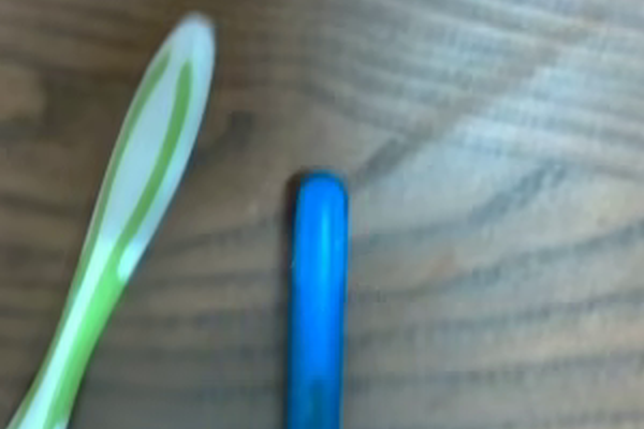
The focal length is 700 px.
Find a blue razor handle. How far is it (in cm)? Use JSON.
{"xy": [323, 202], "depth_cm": 13.4}
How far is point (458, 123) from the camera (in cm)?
13.6
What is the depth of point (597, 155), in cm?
13.8
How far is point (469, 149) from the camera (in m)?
0.137
